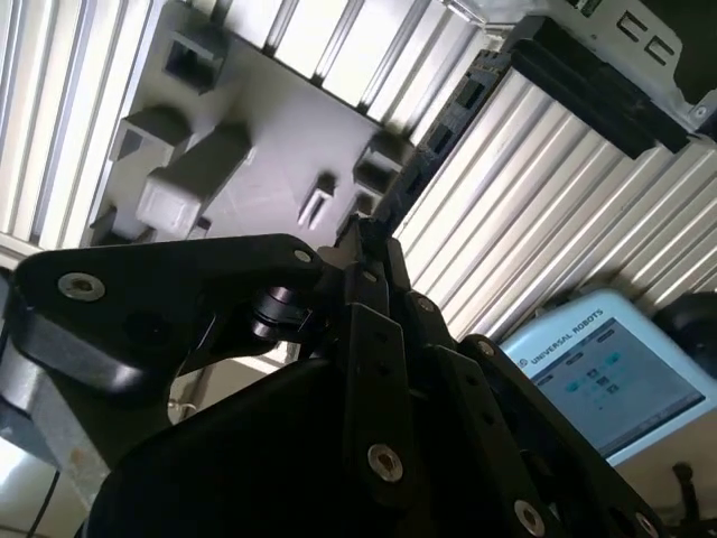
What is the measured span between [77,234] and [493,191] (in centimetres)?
36.6

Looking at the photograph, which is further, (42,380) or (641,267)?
(641,267)

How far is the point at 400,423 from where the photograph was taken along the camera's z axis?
72 mm

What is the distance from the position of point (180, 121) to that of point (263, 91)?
68 millimetres

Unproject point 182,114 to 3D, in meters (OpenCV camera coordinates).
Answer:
(-0.132, -0.116, 0.332)

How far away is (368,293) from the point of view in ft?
0.376

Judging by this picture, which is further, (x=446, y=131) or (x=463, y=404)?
(x=446, y=131)

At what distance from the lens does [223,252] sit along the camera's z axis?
0.312 ft

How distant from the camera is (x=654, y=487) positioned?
6.311 ft

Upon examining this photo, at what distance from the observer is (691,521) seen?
1.917 meters

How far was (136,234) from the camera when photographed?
38.4 centimetres

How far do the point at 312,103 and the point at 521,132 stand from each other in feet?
0.539

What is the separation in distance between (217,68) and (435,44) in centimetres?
15.5

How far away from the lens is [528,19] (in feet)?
0.611

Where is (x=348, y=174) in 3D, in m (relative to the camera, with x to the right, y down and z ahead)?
(-0.007, -0.076, 0.357)

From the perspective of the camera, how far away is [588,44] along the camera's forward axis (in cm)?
16.9

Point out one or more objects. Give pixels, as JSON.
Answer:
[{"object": "ram", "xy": [448, 112]}]

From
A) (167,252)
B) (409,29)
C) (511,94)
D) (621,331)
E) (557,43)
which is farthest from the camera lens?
(621,331)
